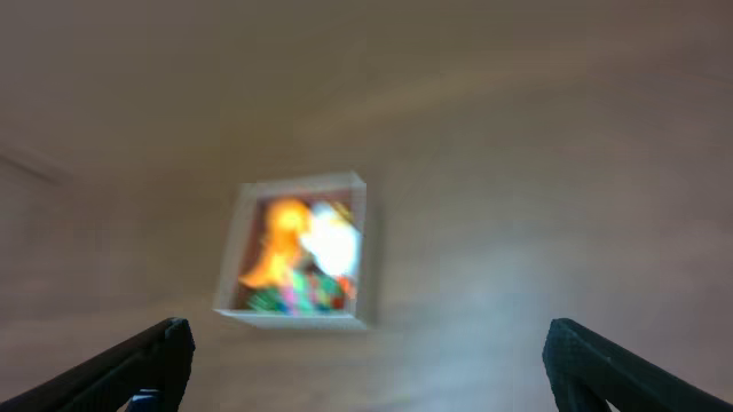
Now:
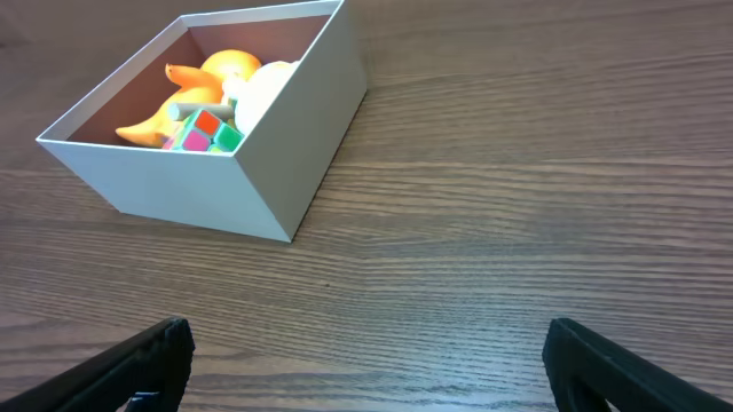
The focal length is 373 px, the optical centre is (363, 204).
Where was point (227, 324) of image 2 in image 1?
[349, 371]
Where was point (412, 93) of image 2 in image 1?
[400, 192]
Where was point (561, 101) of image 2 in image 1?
[490, 189]
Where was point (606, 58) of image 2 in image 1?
[512, 148]
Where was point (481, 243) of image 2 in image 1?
[464, 298]
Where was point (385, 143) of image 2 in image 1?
[395, 238]
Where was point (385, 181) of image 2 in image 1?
[403, 266]
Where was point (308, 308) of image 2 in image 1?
[388, 353]
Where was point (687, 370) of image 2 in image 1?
hidden
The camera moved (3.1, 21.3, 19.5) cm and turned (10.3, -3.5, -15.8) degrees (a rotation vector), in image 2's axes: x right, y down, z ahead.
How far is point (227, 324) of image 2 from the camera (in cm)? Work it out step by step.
Match in image 1: (349, 371)
Lens distortion: small
With the camera's turn undone = (349, 371) rotated by (-10.3, 3.5, 15.8) degrees = (312, 449)
Shift in y = 449 - 324 = 125 px
Pixels from centre = 449 - 204 = 245 px
Depth = (focal length * move down - pixels from centre * move ahead) / shift = (373 * 21.3 - 245 * 19.5) / 125 = (7944.9 - 4777.5) / 125 = 3167.4 / 125 = 25.3 cm
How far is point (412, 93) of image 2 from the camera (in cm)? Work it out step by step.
Match in image 1: (400, 192)
Lens distortion: small
With the camera's turn undone = (400, 192) rotated by (-10.3, 3.5, 15.8) degrees = (416, 273)
Shift in y = 273 - 93 = 180 px
Pixels from centre = 273 - 204 = 69 px
Depth = (focal length * move down - pixels from centre * move ahead) / shift = (373 * 21.3 - 69 * 19.5) / 180 = (7944.9 - 1345.5) / 180 = 6599.4 / 180 = 36.7 cm
